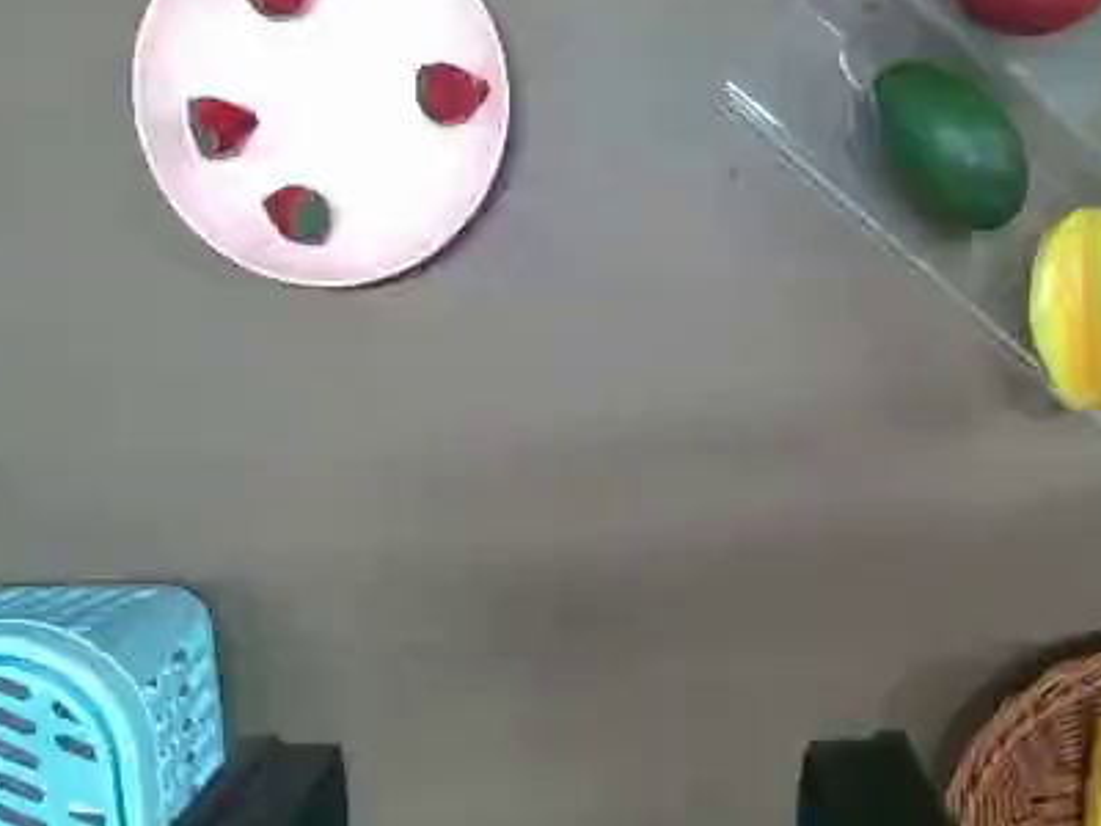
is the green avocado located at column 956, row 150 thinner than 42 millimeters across no
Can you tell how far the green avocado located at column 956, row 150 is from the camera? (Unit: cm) 51.5
